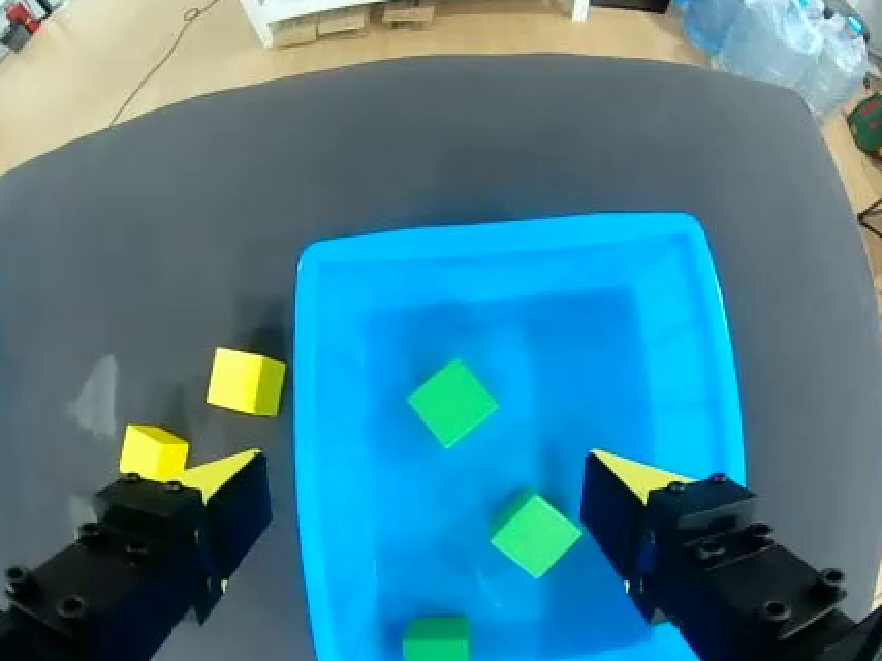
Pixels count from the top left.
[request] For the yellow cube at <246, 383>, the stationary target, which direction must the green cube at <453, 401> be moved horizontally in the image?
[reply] left
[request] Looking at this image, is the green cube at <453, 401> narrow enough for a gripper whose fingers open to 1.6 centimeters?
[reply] no
